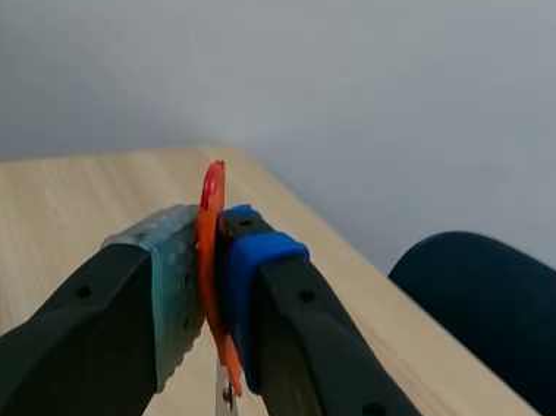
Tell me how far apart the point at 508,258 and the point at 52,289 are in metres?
0.47

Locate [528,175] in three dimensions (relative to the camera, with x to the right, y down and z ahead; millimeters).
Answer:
(393, -52, 906)

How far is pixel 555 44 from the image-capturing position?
80.7 cm

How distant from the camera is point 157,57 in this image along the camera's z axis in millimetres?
868

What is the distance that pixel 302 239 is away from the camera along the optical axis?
72.0cm

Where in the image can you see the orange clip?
[213, 201]

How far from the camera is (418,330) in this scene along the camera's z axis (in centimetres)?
60.1

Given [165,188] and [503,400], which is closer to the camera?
[503,400]

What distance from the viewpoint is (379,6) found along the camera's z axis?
806mm

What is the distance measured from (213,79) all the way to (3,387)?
0.84m

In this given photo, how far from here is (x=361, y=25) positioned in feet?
2.69

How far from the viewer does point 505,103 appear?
0.85m

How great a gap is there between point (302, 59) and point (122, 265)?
0.79 m

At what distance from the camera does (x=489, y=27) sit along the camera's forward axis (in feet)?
2.64

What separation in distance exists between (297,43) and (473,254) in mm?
404

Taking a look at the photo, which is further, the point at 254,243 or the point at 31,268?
the point at 31,268

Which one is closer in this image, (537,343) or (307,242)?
(537,343)

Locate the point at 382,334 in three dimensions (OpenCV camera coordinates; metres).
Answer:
(0.106, 0.129, 0.585)
